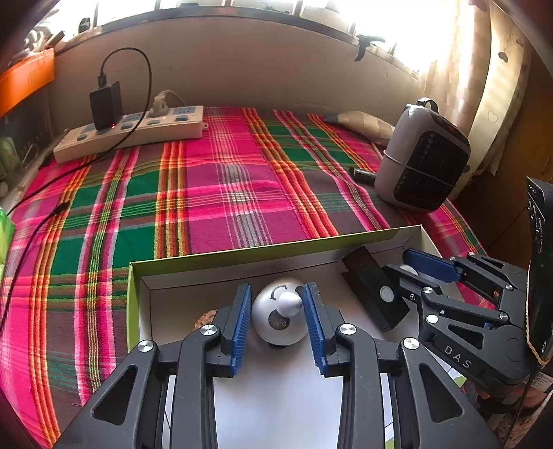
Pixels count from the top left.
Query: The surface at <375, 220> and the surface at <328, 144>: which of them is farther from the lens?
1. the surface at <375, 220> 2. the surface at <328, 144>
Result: 2
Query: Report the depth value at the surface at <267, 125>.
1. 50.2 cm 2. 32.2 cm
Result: 2
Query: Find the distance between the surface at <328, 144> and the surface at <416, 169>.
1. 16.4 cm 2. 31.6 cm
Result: 1
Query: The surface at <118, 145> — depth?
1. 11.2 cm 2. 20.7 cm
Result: 2
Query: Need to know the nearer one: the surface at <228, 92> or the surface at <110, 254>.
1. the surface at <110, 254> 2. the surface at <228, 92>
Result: 1
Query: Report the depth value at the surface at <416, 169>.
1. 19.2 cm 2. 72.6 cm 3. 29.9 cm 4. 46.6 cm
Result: 1
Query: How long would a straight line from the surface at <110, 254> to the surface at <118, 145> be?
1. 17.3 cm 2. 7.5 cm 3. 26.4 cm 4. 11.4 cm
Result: 1
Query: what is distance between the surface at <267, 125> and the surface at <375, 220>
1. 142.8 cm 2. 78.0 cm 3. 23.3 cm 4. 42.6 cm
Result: 3
